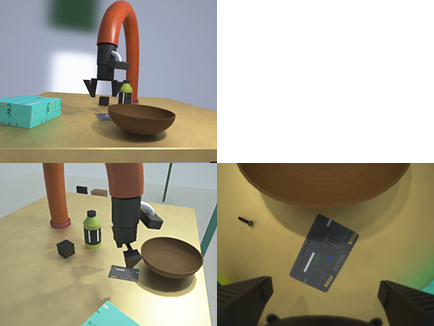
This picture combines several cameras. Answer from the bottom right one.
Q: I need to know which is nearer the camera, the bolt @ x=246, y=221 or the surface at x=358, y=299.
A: the bolt @ x=246, y=221
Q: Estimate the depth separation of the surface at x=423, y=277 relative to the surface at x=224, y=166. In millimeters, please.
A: 31 millimeters
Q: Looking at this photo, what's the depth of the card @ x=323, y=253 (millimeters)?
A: 167 millimeters
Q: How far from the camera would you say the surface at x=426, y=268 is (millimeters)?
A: 171 millimeters
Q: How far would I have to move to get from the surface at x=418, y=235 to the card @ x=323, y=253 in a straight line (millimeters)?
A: 129 millimeters
